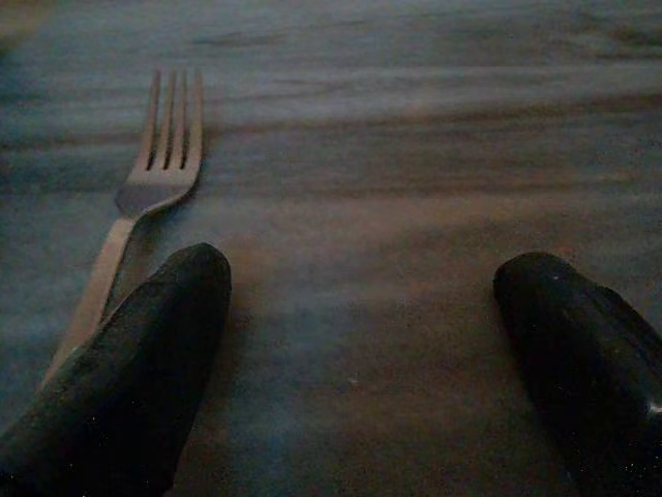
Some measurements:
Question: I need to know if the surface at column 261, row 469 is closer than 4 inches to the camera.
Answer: Yep

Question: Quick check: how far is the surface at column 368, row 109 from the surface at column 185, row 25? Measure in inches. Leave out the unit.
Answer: 4.8

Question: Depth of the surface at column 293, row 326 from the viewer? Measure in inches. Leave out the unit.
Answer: 3.9

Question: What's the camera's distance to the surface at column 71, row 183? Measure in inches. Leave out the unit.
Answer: 5.3

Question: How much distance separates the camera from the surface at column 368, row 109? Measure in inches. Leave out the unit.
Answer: 6.2

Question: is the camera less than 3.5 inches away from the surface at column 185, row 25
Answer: Nope

